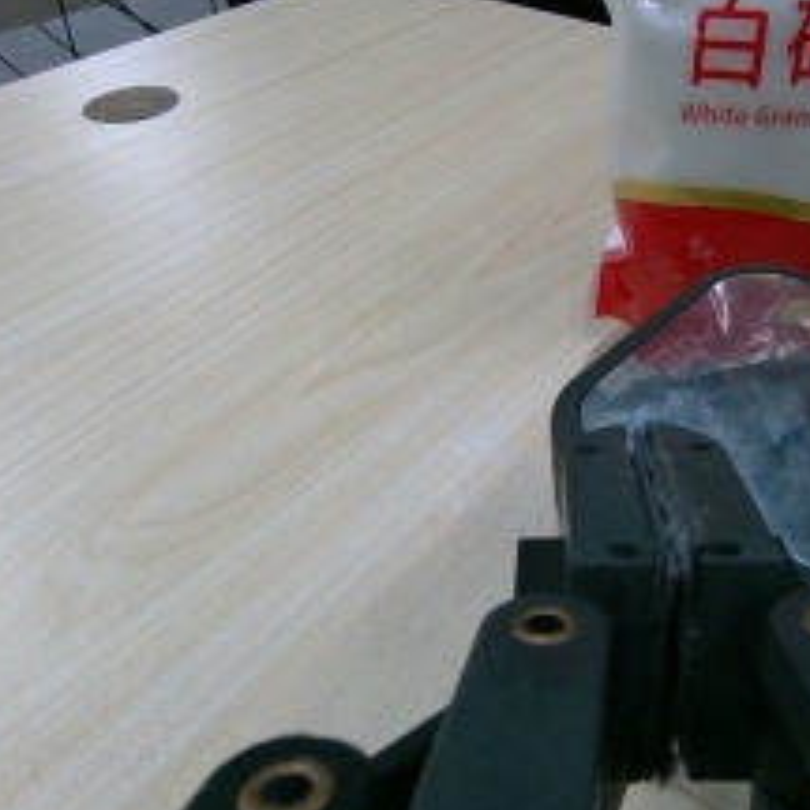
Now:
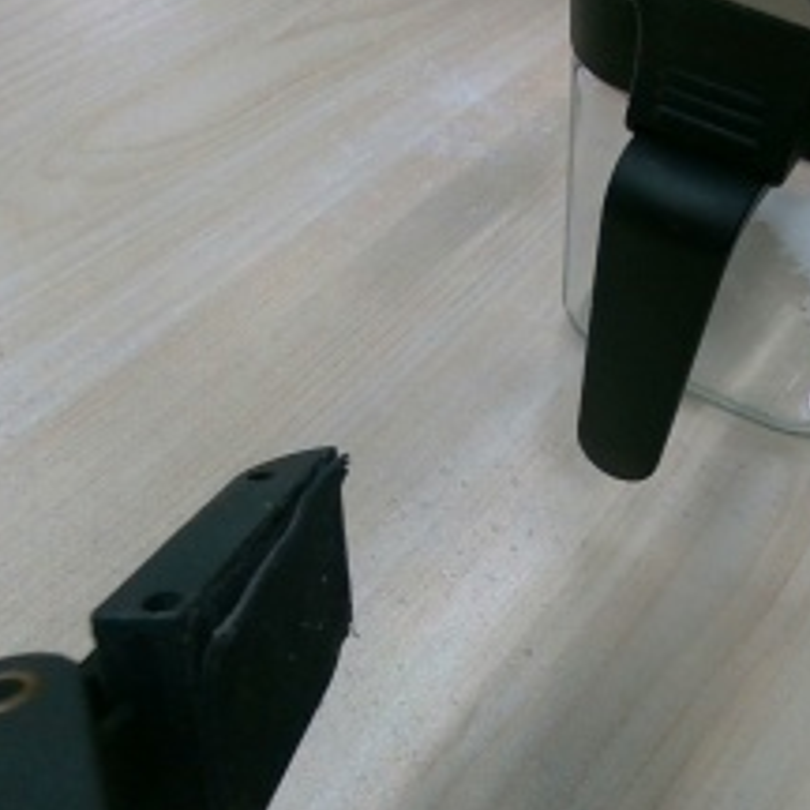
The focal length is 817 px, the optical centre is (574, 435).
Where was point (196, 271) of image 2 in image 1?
[226, 664]
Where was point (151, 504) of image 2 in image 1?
out of view
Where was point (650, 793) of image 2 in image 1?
out of view
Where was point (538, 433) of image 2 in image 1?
out of view
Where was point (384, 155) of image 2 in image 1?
[404, 517]
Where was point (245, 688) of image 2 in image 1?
on the gripper
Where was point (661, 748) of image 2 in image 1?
out of view
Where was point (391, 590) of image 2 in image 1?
out of view
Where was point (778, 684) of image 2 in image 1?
out of view
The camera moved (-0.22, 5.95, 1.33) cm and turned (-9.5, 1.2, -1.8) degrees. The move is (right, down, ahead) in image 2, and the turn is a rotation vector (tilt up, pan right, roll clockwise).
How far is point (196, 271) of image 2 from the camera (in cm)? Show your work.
In image 1: (226, 664)
Lens distortion: small
Without the rotation = (226, 664) rotated by (9.5, -1.2, 1.8) degrees = (212, 514)
Disparity in y = 514 - 271 = 243 px
Pixels from centre = 514 - 435 = 79 px
Depth = (focal length * move down - pixels from centre * move ahead) / disparity = (817 * 5.95 - 79 * 1.33) / 243 = (4861.15 - 105.07) / 243 = 4756.08 / 243 = 19.6 cm
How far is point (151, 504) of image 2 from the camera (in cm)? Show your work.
In image 1: out of view, so can't triangulate
Estimated depth ≈ 15.9 cm
